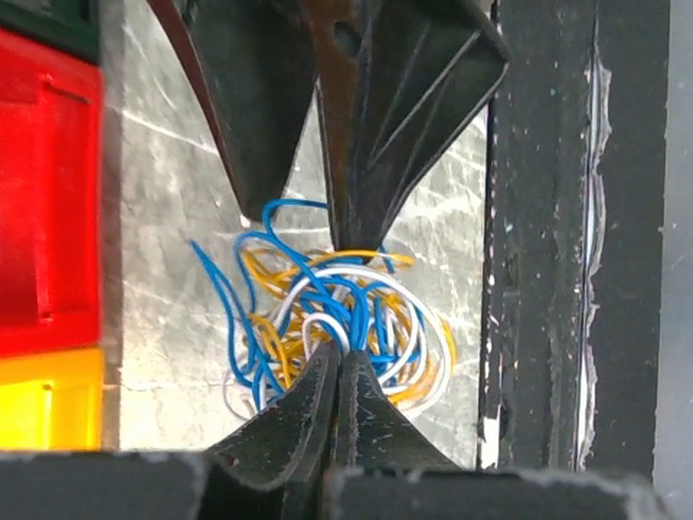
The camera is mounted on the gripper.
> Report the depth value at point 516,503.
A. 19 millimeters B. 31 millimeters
B.
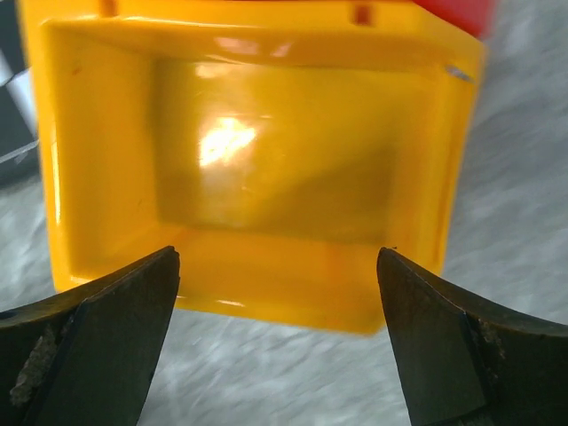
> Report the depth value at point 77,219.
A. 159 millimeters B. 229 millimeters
A.
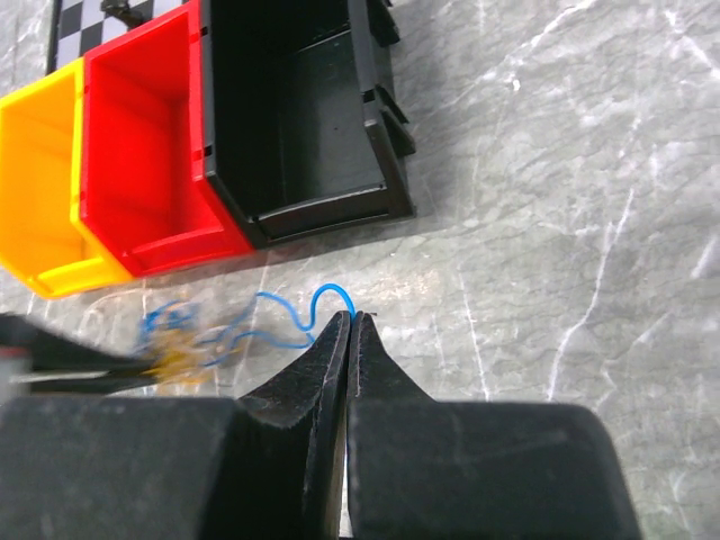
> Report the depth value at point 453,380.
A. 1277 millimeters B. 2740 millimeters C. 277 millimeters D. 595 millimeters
C.
